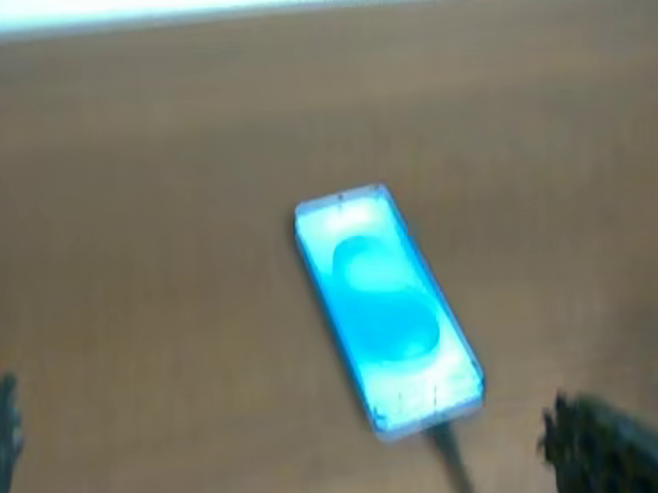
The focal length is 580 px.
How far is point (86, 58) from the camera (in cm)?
49.9
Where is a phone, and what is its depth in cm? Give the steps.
Position in the image: (406, 350)
Opposite edges: (335, 329), (437, 286)
Apparent size = √((437 − 335)² + (329 − 286)²) = 111 px
Physical size ≈ 7.6 cm
Distance = focal length × physical size / apparent size = 580 × 7.6 / 111 = 39.7 cm
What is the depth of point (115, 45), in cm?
50.9
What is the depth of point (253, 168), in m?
0.445
